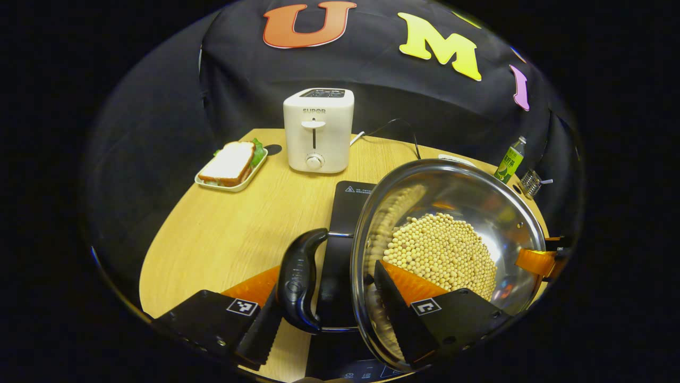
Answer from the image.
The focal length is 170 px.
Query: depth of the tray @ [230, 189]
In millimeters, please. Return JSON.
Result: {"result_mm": 259}
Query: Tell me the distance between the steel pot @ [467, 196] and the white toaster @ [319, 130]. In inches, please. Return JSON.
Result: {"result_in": 10.0}
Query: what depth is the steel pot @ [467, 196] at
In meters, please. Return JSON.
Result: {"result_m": 0.194}
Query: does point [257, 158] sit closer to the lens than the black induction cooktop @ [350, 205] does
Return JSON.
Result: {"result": false}
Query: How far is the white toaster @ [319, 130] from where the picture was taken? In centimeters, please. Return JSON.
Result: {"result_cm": 25.0}
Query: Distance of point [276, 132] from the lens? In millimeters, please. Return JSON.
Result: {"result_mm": 456}
